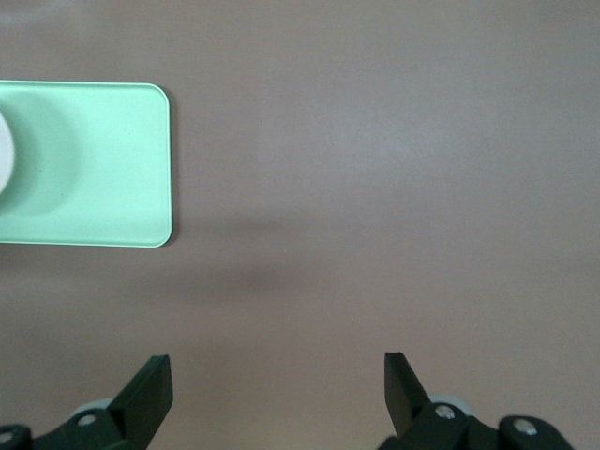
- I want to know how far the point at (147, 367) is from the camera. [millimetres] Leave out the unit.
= 136
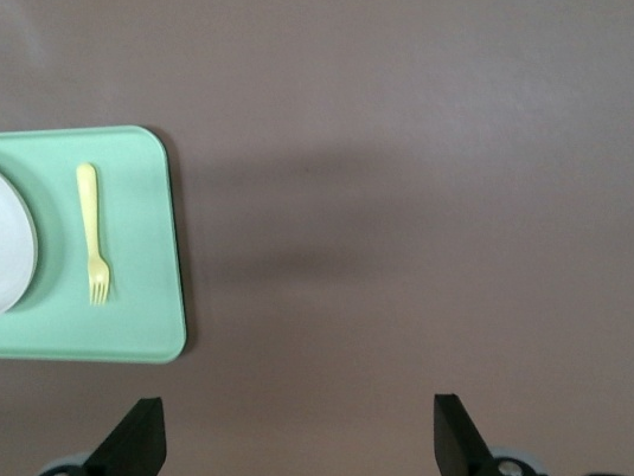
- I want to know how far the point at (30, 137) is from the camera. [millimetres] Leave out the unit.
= 508
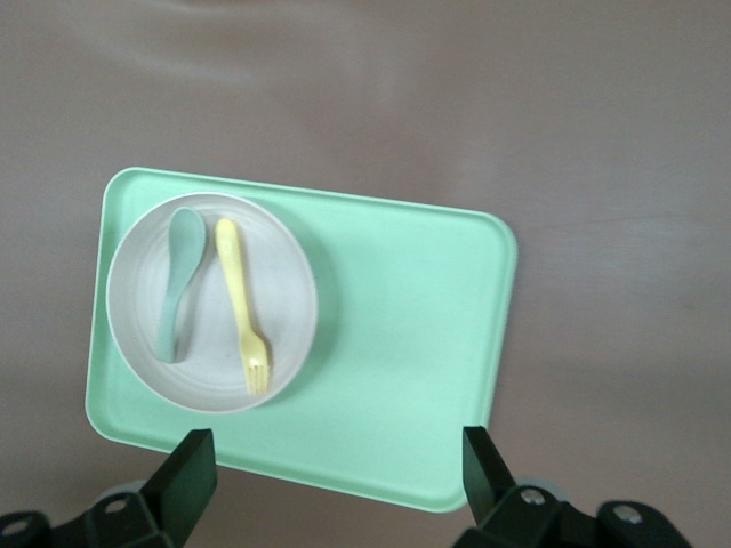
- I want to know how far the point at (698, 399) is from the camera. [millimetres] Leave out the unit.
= 361
